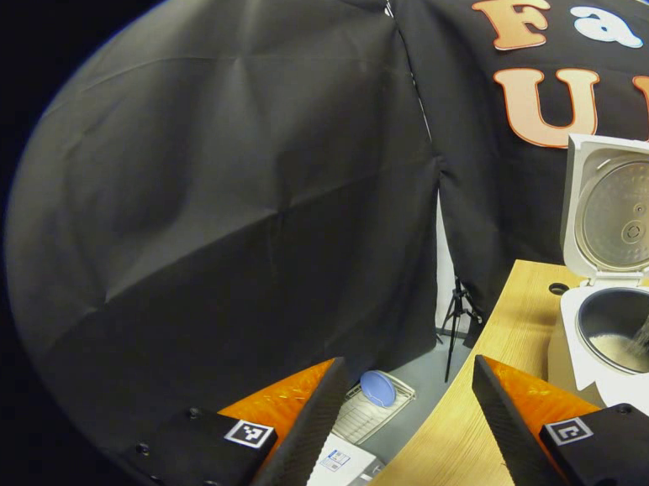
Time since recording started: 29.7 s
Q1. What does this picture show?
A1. A fisheye-style view past two orange-and-black gripper fingers shows a wooden surface with an open white rice cooker, in front of black cloth with colorful letters on it.

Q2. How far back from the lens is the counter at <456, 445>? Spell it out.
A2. Twenty-four centimetres

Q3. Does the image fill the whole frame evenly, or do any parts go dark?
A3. The left side and its corners fade to black outside a curved edge.

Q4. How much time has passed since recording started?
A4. 29.7 seconds

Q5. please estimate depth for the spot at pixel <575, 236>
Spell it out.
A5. Twenty-five centimetres

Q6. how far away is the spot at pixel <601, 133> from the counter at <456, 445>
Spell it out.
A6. Ninety centimetres

